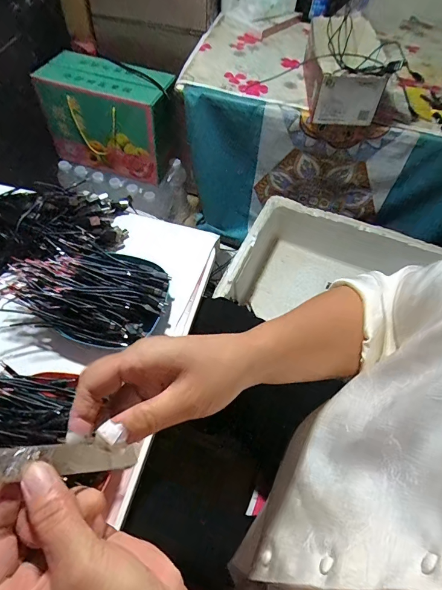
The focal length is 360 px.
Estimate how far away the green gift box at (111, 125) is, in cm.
100.7
